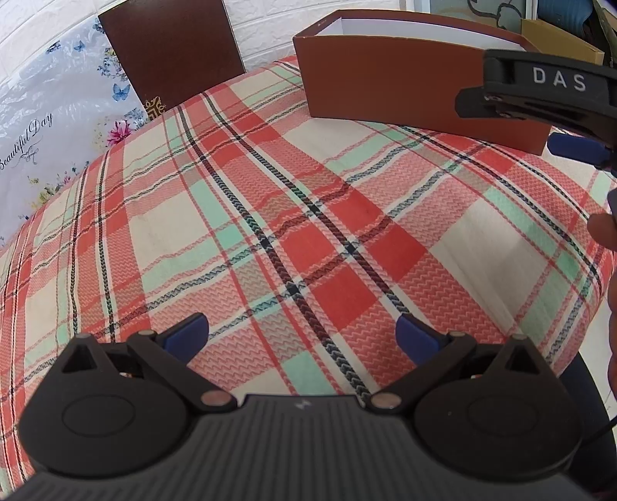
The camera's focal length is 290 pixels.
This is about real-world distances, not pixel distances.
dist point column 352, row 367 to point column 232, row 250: 12.5 cm
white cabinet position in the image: white cabinet not found
